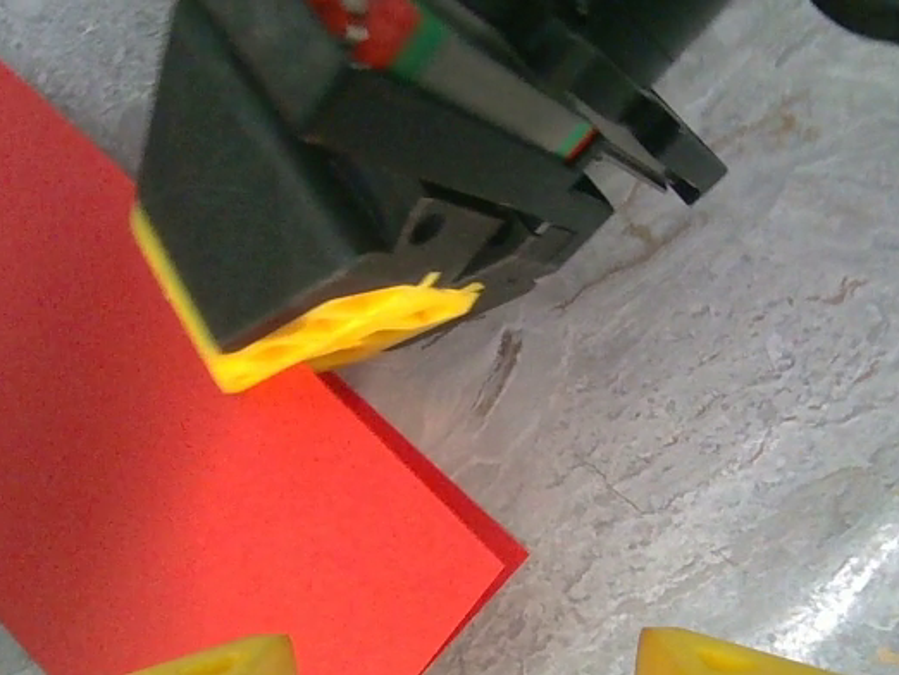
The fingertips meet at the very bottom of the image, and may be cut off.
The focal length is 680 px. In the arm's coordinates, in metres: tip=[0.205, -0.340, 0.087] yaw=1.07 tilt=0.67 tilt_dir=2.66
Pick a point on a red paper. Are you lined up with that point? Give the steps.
Red paper: at (140, 517)
Spot straight below the gripper: (468, 626)
Gap right in the image: about -0.073 m
Gap up in the image: about 0.024 m
Image right, in the arm's axes = (cos(yaw), sin(yaw)) = (cos(1.07), sin(1.07)) = (0.480, 0.877)
Image up, in the arm's axes = (-sin(yaw), cos(yaw)) = (-0.877, 0.480)
Move = gap right * image right + gap up * image up = -0.073 * (0.480, 0.877) + 0.024 * (-0.877, 0.480) = (-0.056, -0.053) m
New position = tip + move = (0.205, -0.340) + (-0.056, -0.053) = (0.149, -0.393) m
Length of the move = sqrt((-0.056)^2 + (-0.053)^2) = 0.077 m
Lined up (within 0.02 m)? 0.077 >= 0.02, so no
